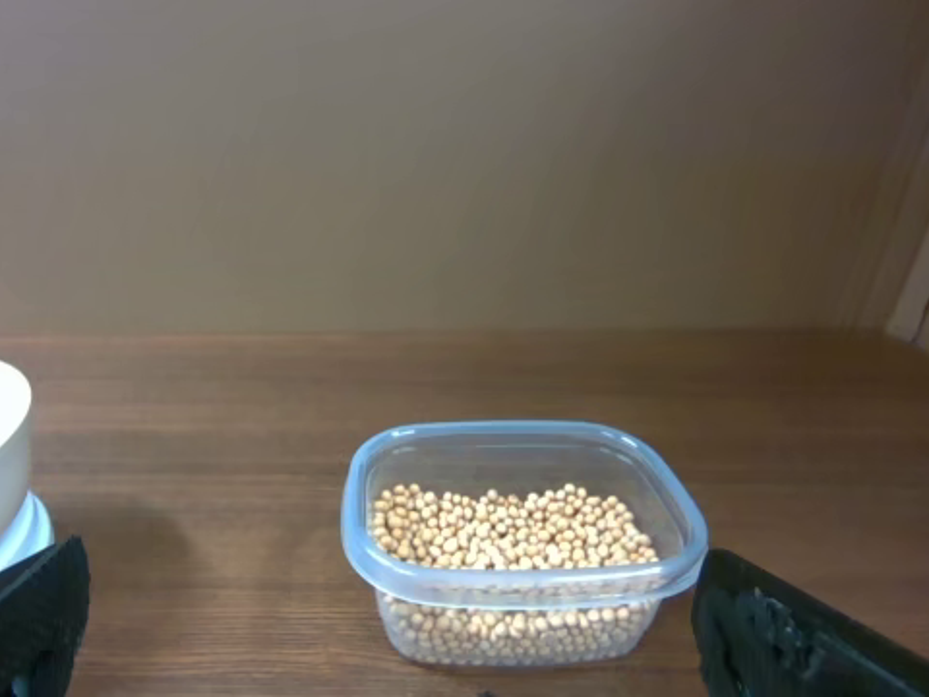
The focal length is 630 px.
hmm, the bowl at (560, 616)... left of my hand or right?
right
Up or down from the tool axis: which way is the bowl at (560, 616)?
down
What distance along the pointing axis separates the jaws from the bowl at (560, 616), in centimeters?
12.2 cm
